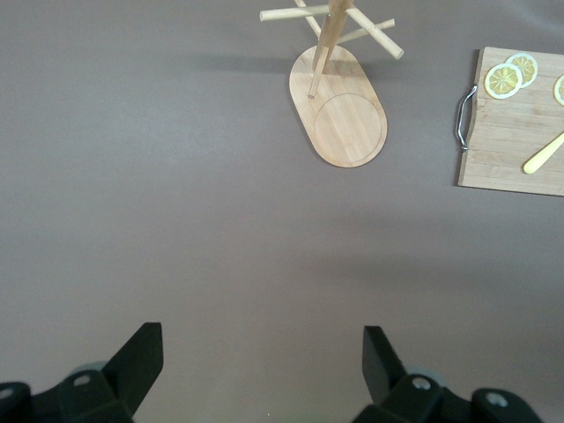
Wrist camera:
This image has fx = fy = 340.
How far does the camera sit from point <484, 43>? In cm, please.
About 59.1 cm.
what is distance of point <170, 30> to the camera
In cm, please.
About 58.2 cm.
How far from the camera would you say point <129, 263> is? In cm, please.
About 63.6 cm.
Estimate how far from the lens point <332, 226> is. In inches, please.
About 24.9 in.
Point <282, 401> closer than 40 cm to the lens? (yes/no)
No.
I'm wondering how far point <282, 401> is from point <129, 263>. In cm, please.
About 40.3 cm.
